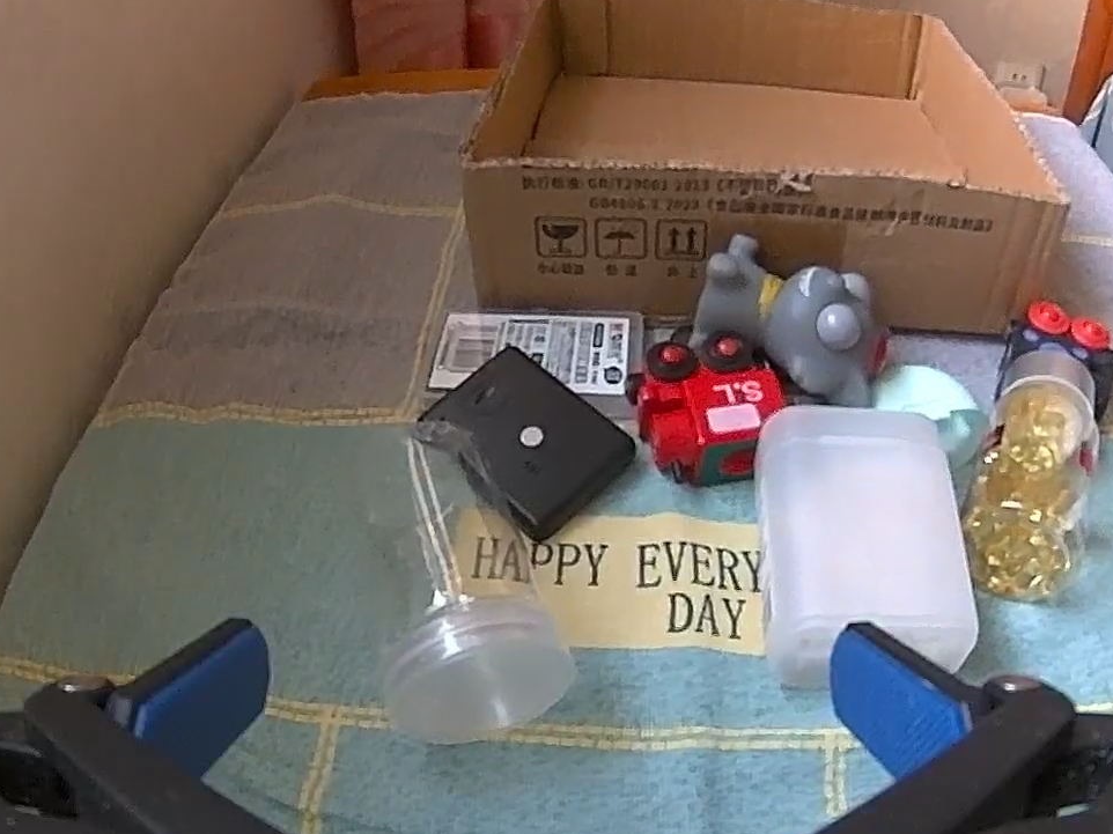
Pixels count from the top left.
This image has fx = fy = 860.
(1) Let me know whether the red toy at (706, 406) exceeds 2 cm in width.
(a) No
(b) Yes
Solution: b
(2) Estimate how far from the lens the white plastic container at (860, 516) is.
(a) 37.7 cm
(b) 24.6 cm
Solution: b
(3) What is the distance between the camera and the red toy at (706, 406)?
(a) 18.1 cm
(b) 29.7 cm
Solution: b
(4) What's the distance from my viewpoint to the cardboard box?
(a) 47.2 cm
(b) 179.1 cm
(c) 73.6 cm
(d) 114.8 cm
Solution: a
